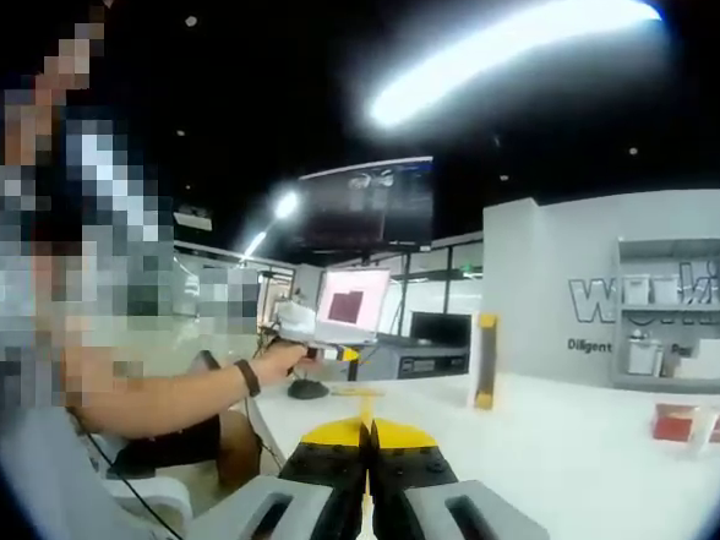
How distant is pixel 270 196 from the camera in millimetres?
3750

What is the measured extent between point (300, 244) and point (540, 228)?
111.08 inches

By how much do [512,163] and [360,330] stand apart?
2.554m

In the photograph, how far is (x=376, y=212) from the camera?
88.8cm

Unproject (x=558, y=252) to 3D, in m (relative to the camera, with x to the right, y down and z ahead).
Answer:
(2.213, -0.260, 2.276)

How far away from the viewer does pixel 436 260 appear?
14.811ft

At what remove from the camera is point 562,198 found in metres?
2.319

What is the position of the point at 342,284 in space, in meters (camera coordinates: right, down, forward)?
(-0.068, 0.057, 0.993)

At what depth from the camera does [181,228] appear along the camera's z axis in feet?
15.100

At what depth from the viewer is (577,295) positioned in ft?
6.617

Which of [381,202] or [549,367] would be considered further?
[549,367]

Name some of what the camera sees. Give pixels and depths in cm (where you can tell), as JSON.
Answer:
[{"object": "pouch", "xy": [484, 363], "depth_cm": 55.9}, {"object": "thin yellow strip", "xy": [366, 402]}]

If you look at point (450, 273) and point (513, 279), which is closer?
point (513, 279)

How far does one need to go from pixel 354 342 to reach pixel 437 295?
3.851m

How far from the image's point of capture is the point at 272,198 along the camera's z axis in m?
3.828

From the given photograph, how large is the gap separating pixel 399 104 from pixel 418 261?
352.6cm

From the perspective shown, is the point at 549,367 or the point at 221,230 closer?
the point at 549,367

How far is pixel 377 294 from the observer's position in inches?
33.36
